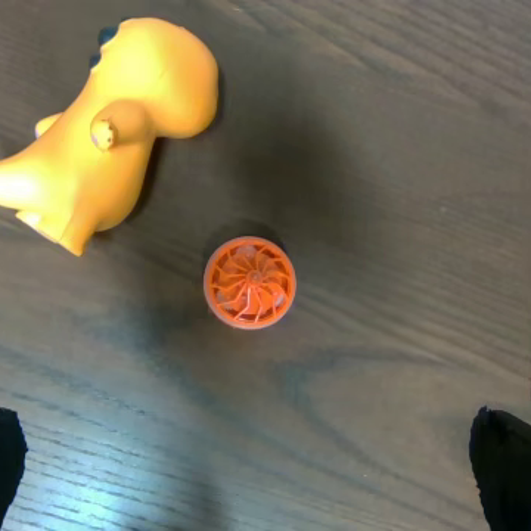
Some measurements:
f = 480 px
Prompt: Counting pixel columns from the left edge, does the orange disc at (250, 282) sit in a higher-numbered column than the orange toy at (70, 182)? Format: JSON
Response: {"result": "yes"}

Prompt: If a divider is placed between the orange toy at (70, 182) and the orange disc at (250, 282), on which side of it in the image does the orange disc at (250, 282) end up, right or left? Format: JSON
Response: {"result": "right"}

